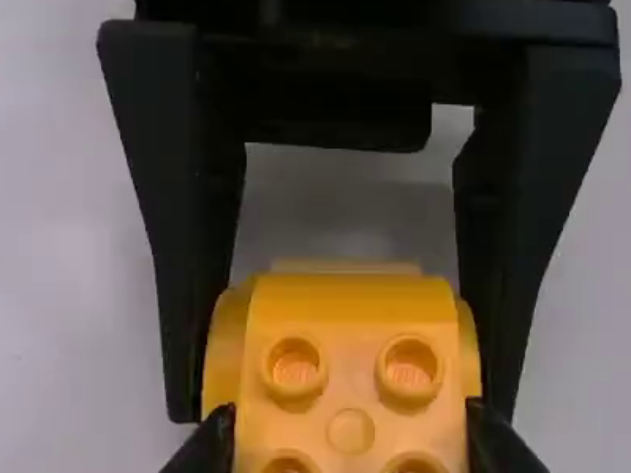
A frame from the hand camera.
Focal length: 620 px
The distance from the camera to point <184, 201> comes out to 11.6 centimeters.
The distance from the camera to the studded yellow block near <350, 427> comes out to 8.5 centimeters.
The distance from the camera to point <494, 130> comes out to 12.3 centimeters.
The distance from the camera to point <68, 185> comes out to 18.9 centimeters.
